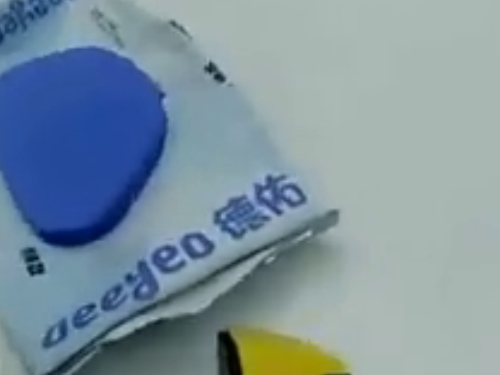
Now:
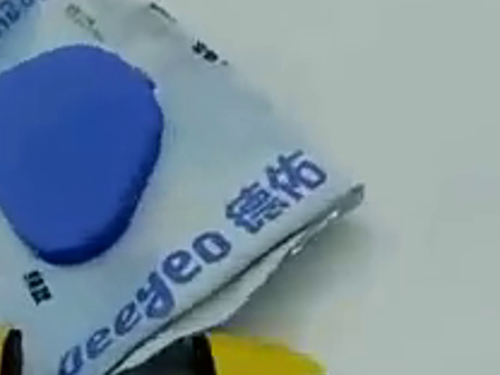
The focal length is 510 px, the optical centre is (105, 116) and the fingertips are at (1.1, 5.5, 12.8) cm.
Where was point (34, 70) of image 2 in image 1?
[53, 65]
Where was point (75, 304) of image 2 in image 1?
[66, 281]
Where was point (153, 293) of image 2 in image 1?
[140, 278]
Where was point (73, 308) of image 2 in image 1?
[64, 285]
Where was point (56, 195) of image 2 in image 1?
[60, 182]
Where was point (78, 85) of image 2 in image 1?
[91, 84]
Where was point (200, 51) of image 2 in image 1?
[211, 71]
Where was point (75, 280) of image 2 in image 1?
[69, 259]
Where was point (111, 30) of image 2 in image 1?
[131, 38]
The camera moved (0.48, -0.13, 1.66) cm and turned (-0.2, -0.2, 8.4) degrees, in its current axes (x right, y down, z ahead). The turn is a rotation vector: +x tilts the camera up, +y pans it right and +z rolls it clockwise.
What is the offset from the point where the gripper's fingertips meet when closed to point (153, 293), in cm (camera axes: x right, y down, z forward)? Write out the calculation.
Same point in image 1: (140, 278)
Lens distortion: small
Without the rotation = (140, 278) rotated by (0.2, 0.2, -8.4) degrees = (165, 269)
Shift in y = 269 − 293 = -24 px
Pixels from centre = 269 − 116 = 153 px
Depth = (focal length × move down − pixels from centre × move ahead) ÷ shift = (510 × (-0.13) − 153 × 1.66) ÷ (-24) = (-66.3 − 253.98) ÷ (-24) = -320.28 ÷ (-24) = 13.3 cm
Right of the camera ≈ 1.3 cm
Down from the camera ≈ 4.8 cm
From the fingertips = (right, down, depth) − fingertips = (1.3, 4.8, 13.3) − (1.1, 5.5, 12.8) = (0.2, -0.7, 0.5) cm
Between the fingers? maybe
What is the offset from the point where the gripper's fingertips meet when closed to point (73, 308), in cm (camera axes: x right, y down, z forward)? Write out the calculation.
Same point in image 1: (64, 285)
Lens distortion: too large to triangulate
Depth ≈ 14.5 cm
Right of the camera ≈ -1.0 cm
Down from the camera ≈ 5.8 cm
From the fingertips = (right, down, depth) − fingertips = (-1.0, 5.8, 14.5) − (1.1, 5.5, 12.8) = (-2.1, 0.3, 1.7) cm
Between the fingers? no
